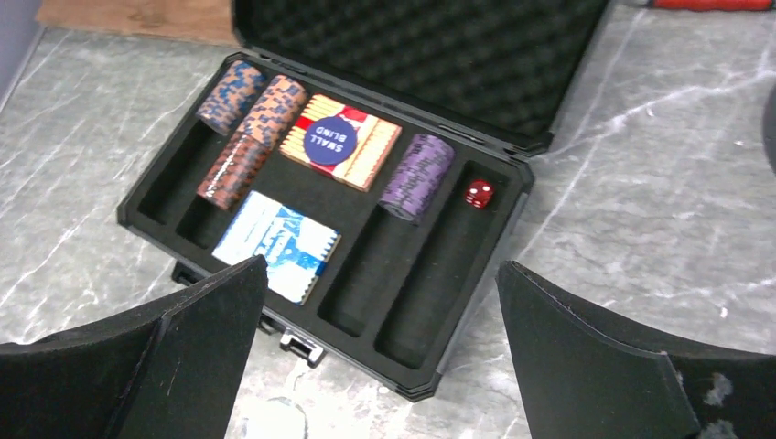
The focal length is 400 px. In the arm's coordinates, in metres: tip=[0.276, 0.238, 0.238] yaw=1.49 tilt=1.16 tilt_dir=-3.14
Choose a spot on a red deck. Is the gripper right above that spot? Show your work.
Red deck: at (371, 157)
Where the gripper would land: (435, 302)
Gap right in the picture ≈ -0.048 m
Gap up in the picture ≈ 0.121 m
Picture right, in the arm's axes = (cos(yaw), sin(yaw)) = (cos(1.49), sin(1.49)) = (0.081, 0.997)
Picture up, in the arm's axes = (-sin(yaw), cos(yaw)) = (-0.997, 0.081)
Move = gap right * picture right + gap up * picture up = -0.048 * (0.081, 0.997) + 0.121 * (-0.997, 0.081) = (-0.125, -0.038) m
Target = tip + move = (0.276, 0.238) + (-0.125, -0.038) = (0.151, 0.200) m
Length of the move = sqrt((-0.125)^2 + (-0.038)^2) = 0.131 m
Lined up (within 0.02 m)? 0.131 >= 0.02, so no
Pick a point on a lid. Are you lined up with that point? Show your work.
Lid: at (412, 46)
Where the gripper would land: (435, 302)
Gap right in the picture ≈ -0.009 m
Gap up in the picture ≈ 0.219 m
Picture right, in the arm's axes = (cos(yaw), sin(yaw)) = (cos(1.49), sin(1.49)) = (0.081, 0.997)
Picture up, in the arm's axes = (-sin(yaw), cos(yaw)) = (-0.997, 0.081)
Move = gap right * picture right + gap up * picture up = -0.009 * (0.081, 0.997) + 0.219 * (-0.997, 0.081) = (-0.219, 0.009) m
Target = tip + move = (0.276, 0.238) + (-0.219, 0.009) = (0.057, 0.247) m
Length of the move = sqrt((-0.219)^2 + 0.009^2) = 0.219 m
Lined up (within 0.02 m)? 0.219 >= 0.02, so no
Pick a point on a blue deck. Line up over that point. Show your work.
Blue deck: at (274, 242)
Where the gripper would land: (435, 302)
Gap right in the picture ≈ -0.126 m
Gap up in the picture ≈ 0.048 m
Picture right, in the arm's axes = (cos(yaw), sin(yaw)) = (cos(1.49), sin(1.49)) = (0.081, 0.997)
Picture up, in the arm's axes = (-sin(yaw), cos(yaw)) = (-0.997, 0.081)
Move = gap right * picture right + gap up * picture up = -0.126 * (0.081, 0.997) + 0.048 * (-0.997, 0.081) = (-0.058, -0.122) m
Target = tip + move = (0.276, 0.238) + (-0.058, -0.122) = (0.218, 0.116) m
Length of the move = sqrt((-0.058)^2 + (-0.122)^2) = 0.135 m
Lined up before the move (within 0.02 m)? 0.135 >= 0.02, so no
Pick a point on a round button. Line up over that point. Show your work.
Round button: at (329, 137)
Where the gripper would land: (435, 302)
Gap right in the picture ≈ -0.084 m
Gap up in the picture ≈ 0.141 m
Picture right, in the arm's axes = (cos(yaw), sin(yaw)) = (cos(1.49), sin(1.49)) = (0.081, 0.997)
Picture up, in the arm's axes = (-sin(yaw), cos(yaw)) = (-0.997, 0.081)
Move = gap right * picture right + gap up * picture up = -0.084 * (0.081, 0.997) + 0.141 * (-0.997, 0.081) = (-0.147, -0.072) m
Target = tip + move = (0.276, 0.238) + (-0.147, -0.072) = (0.129, 0.166) m
Length of the move = sqrt((-0.147)^2 + (-0.072)^2) = 0.164 m
Lined up before the move (within 0.02 m)? 0.164 >= 0.02, so no
